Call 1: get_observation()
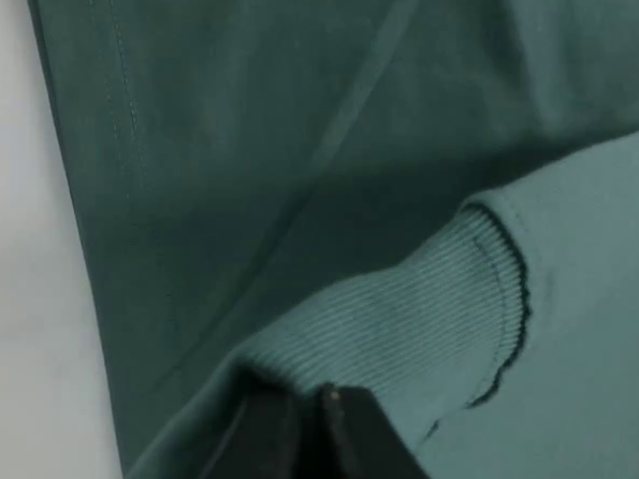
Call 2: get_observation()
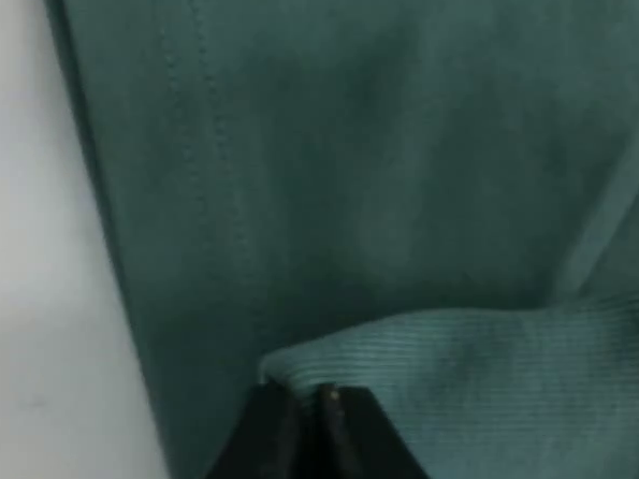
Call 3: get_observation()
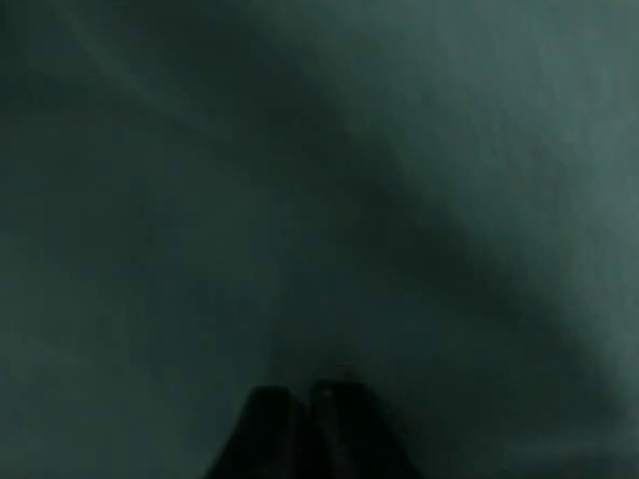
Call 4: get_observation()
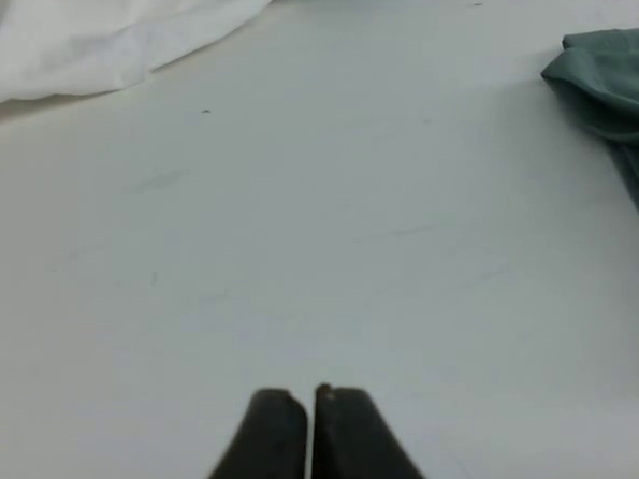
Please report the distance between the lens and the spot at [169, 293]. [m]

about 0.328 m

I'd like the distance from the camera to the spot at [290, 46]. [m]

about 0.448 m

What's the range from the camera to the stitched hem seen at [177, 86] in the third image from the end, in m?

about 0.172 m

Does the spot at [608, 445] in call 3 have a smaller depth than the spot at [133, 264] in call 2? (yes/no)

yes

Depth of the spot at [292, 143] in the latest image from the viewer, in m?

about 0.390 m

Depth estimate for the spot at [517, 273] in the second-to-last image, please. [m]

about 0.118 m

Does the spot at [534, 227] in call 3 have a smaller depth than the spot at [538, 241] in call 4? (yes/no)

yes

